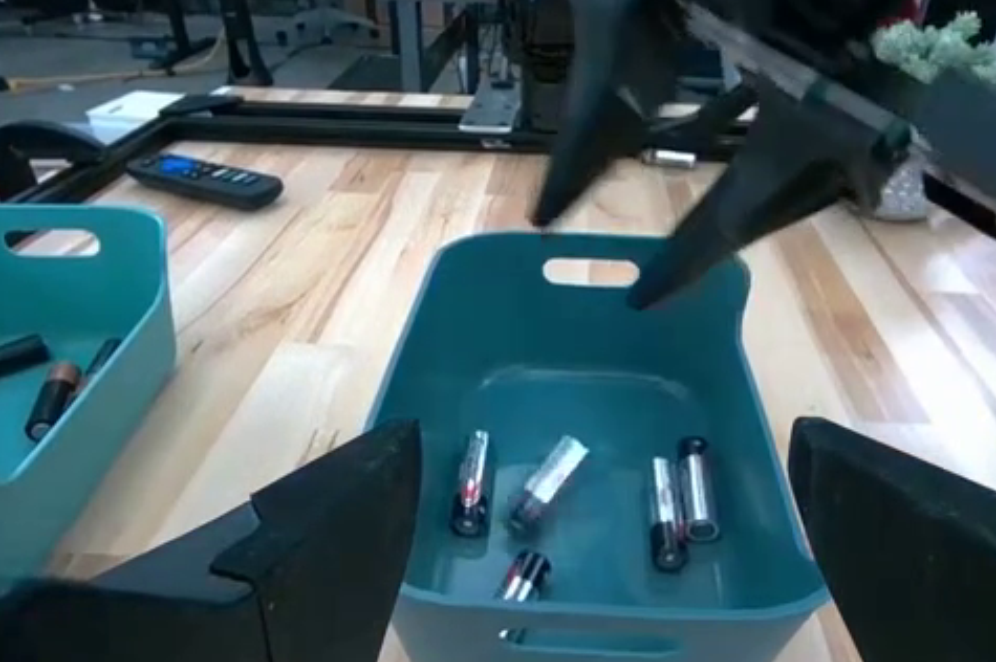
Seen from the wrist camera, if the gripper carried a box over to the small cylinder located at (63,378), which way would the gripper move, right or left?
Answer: left
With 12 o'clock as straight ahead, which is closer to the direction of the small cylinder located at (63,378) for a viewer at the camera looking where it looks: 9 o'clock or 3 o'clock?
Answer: 9 o'clock
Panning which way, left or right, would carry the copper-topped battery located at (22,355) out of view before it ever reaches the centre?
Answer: right
